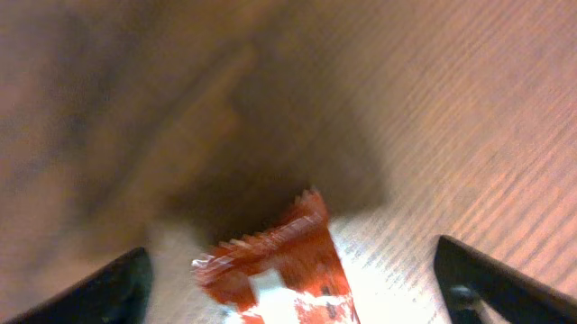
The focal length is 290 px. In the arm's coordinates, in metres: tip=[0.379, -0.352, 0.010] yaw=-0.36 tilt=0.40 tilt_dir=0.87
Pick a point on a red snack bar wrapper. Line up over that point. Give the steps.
Red snack bar wrapper: pixel (271, 274)
Going straight down, the gripper lands at: (284, 265)
Offset right in the image ≈ -0.003 m
Offset up in the image ≈ -0.002 m
Image right, in the arm's axes = (cos(yaw), sin(yaw)) = (cos(-0.36), sin(-0.36)) = (0.936, -0.352)
Image up, in the arm's axes = (-sin(yaw), cos(yaw)) = (0.352, 0.936)
Move = offset right × image right + offset up × image up = -0.003 × (0.936, -0.352) + (-0.002) × (0.352, 0.936) = (-0.004, -0.001) m
New position = tip + move = (0.379, -0.352) + (-0.004, -0.001) = (0.375, -0.353) m
Distance to move = √((-0.004)² + (-0.001)²) = 0.004 m
Lined up to begin with (within 0.02 m)? 0.004 < 0.02, so yes
